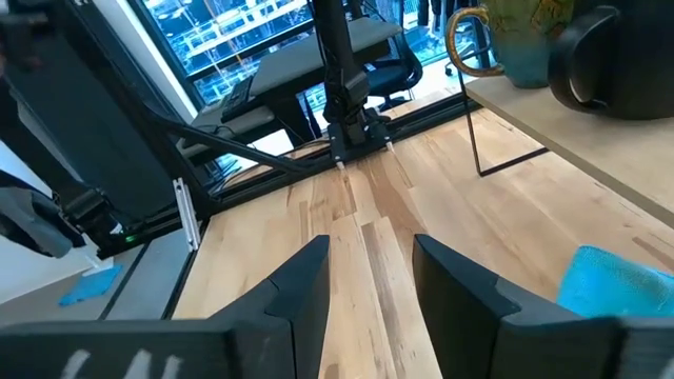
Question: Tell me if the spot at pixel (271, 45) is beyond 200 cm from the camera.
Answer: Yes

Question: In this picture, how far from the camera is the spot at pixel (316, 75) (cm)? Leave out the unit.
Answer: 98.6

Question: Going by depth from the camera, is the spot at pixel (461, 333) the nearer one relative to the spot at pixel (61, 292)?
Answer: Yes

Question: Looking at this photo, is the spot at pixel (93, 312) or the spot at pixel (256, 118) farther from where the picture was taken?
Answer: spot at pixel (93, 312)

